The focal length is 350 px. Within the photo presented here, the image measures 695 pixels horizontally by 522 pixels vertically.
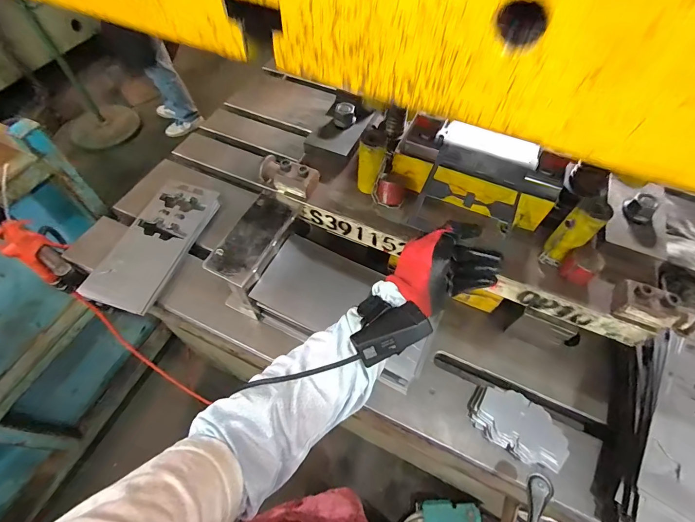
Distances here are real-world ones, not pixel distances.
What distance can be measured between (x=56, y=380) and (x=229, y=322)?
31.10 inches

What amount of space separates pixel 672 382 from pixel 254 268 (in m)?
0.606

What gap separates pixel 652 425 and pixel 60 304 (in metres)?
1.331

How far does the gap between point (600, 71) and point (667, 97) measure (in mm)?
31

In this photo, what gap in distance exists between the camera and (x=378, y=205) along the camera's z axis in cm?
56.9

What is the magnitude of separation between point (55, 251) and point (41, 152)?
0.263 meters

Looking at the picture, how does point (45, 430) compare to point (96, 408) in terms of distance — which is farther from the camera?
point (96, 408)

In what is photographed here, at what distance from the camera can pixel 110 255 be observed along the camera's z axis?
2.114 feet

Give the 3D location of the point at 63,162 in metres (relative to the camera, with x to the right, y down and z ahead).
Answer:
(-0.667, -0.231, 0.830)

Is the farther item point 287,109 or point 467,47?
point 287,109

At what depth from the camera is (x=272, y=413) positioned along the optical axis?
0.317 m

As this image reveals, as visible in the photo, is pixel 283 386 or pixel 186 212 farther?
pixel 186 212

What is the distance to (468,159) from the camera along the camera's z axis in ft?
1.654

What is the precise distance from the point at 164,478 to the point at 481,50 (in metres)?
0.329

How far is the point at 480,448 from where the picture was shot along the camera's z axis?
49.6 centimetres

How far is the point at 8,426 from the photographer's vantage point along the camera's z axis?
0.966 metres

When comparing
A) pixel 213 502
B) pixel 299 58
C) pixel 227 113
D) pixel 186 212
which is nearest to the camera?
pixel 299 58

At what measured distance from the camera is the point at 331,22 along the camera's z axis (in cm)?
19.6

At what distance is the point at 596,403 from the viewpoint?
1.762 ft

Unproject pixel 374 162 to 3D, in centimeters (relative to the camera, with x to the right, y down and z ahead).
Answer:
(4.0, -14.3, 51.6)

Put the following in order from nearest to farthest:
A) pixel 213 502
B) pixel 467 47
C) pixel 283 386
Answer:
pixel 467 47 < pixel 213 502 < pixel 283 386

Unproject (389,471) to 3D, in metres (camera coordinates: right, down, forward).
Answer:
(0.152, 0.770, 1.293)

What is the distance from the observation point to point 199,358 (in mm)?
1640
